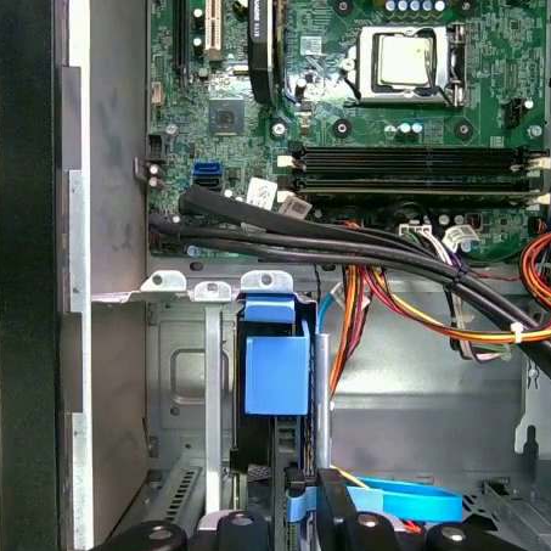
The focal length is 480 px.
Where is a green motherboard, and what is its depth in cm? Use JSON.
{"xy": [207, 118], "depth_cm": 29.7}
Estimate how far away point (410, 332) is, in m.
0.32
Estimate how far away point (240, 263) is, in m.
0.31
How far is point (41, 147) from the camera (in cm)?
14.2
